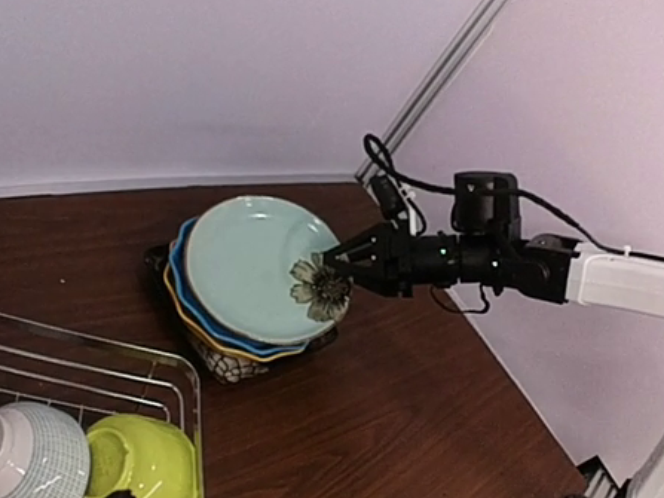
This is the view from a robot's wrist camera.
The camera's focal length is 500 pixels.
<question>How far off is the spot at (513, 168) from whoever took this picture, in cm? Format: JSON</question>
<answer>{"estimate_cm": 82.0}</answer>
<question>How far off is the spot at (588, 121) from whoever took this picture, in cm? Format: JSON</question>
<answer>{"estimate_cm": 71.6}</answer>
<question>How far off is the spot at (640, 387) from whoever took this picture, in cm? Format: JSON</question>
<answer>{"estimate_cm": 68.6}</answer>
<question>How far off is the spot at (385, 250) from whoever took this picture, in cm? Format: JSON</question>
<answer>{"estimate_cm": 54.2}</answer>
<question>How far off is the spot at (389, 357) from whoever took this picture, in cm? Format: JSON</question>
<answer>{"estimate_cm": 67.3}</answer>
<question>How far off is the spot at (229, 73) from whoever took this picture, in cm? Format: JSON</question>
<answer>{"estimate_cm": 63.1}</answer>
